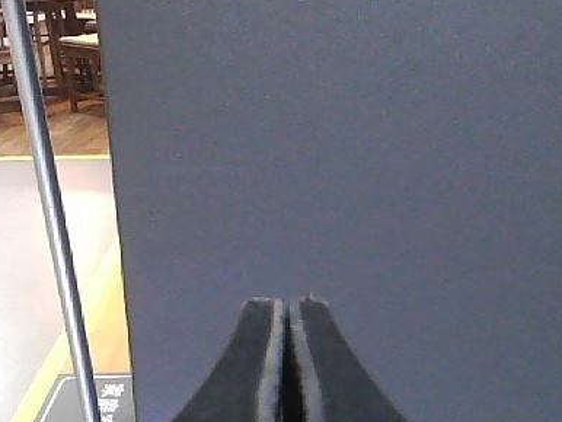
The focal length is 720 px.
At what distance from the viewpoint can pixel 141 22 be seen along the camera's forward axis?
1.552ft

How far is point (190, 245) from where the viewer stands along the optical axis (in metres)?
0.528

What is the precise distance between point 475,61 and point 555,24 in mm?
55

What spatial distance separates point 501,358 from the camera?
556 mm

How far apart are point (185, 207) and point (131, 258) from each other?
2.25 inches

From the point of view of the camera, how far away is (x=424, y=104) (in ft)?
1.602

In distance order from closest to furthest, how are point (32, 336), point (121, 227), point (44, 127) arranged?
point (121, 227) → point (44, 127) → point (32, 336)

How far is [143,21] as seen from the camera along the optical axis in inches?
18.61

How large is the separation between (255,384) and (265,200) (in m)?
0.428

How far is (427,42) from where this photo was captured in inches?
18.62

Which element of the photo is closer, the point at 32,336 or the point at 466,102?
the point at 466,102

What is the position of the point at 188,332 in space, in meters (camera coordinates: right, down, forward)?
(-0.070, 0.093, 0.552)

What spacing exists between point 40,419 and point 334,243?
4.573 ft

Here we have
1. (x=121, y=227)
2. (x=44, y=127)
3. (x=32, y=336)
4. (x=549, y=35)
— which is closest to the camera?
(x=549, y=35)

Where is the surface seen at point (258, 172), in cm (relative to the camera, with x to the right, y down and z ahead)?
(-1.6, -2.7, 50.9)

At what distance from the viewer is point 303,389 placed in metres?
0.090

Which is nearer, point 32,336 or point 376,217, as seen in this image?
point 376,217

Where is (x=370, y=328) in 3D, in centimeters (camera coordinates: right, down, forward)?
(6.8, 8.9, 55.0)

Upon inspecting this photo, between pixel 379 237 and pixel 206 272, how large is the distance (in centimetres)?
13.1

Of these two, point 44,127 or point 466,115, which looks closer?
point 466,115

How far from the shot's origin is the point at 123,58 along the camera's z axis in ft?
1.577

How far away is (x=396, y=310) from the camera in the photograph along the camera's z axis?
0.545m

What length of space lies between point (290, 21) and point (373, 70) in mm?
65
